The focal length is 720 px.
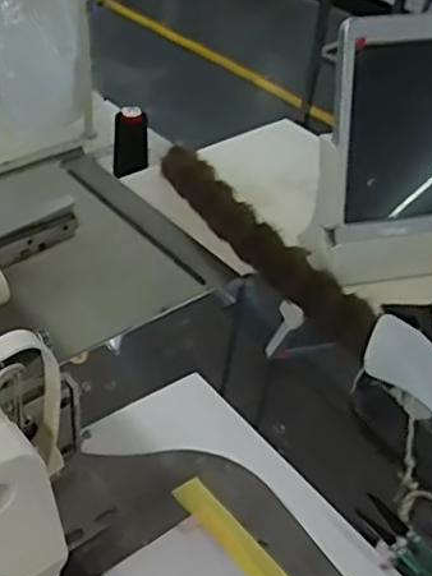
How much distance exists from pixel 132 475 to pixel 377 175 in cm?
43.0

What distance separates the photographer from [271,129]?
104.7 cm

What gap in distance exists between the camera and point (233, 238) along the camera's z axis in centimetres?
78.5

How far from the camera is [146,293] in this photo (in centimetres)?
72.8

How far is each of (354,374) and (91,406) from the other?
22.7cm

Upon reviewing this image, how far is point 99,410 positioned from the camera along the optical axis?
602 millimetres

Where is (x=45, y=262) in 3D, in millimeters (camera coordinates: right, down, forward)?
(-180, -26, 742)

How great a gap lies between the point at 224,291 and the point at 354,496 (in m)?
0.237

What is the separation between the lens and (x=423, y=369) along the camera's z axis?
0.650m

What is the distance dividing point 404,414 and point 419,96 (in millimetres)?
316

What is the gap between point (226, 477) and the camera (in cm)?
54.6

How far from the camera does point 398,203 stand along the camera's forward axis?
796mm

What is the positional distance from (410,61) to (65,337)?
419mm

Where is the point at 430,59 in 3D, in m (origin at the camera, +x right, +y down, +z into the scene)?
(0.197, -0.211, 0.715)

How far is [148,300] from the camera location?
28.39 inches

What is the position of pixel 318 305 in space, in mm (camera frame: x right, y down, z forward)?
(99, 20, 715)

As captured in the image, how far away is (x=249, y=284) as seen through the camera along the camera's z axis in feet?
2.358

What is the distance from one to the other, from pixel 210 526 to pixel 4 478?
0.970ft
